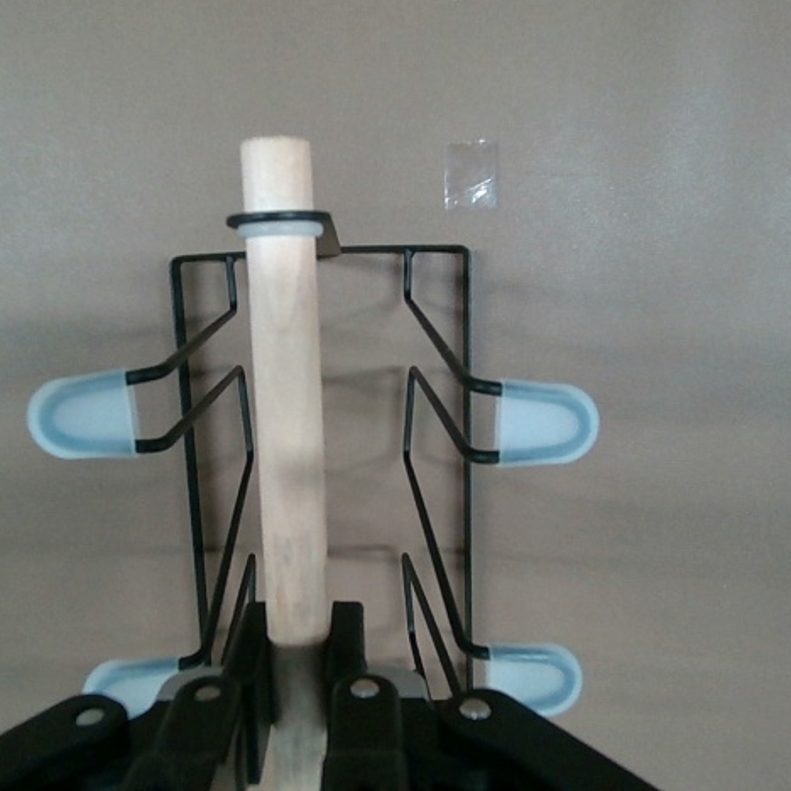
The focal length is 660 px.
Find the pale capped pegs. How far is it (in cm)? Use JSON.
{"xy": [83, 421], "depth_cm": 14.5}
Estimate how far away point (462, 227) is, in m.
0.289
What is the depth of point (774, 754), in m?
0.335
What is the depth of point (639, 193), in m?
0.285
